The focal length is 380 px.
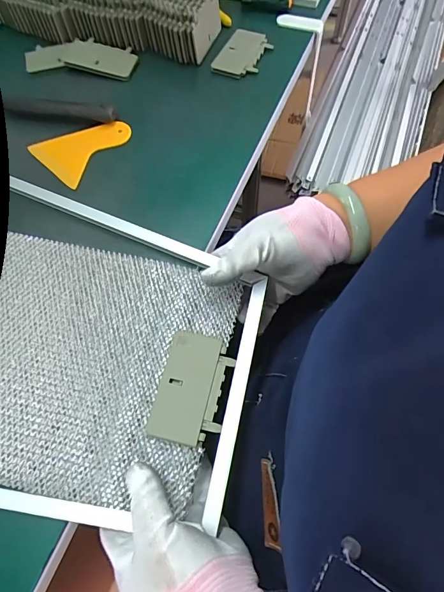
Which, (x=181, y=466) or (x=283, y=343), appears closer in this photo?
(x=181, y=466)

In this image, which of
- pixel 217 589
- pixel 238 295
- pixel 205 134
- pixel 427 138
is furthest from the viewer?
pixel 427 138

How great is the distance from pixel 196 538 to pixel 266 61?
0.513m

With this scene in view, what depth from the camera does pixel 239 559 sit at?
0.230m

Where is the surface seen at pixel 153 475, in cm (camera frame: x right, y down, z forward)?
(-4.7, 12.4, 26.0)

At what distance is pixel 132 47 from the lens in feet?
1.588

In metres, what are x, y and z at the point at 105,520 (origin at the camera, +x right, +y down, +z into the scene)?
(-0.080, 0.154, 0.258)

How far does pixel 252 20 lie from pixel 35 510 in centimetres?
61.1

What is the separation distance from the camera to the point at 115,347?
319 millimetres

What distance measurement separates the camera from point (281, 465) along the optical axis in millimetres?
277

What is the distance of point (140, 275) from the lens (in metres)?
0.343

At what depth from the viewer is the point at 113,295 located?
0.338 m

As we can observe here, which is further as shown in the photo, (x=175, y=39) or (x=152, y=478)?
(x=175, y=39)

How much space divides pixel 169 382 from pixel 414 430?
20.0cm

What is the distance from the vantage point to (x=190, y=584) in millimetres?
207

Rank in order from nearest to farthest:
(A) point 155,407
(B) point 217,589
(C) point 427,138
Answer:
(B) point 217,589 → (A) point 155,407 → (C) point 427,138

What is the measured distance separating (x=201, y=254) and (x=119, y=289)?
81 millimetres

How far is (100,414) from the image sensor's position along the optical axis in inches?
11.64

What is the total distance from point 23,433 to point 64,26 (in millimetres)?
494

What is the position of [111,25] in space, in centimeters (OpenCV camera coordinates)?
(-13.7, -33.6, 46.9)

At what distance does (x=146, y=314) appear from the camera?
0.332 meters

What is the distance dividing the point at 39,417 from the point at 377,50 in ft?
2.643

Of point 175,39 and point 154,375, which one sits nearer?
point 154,375
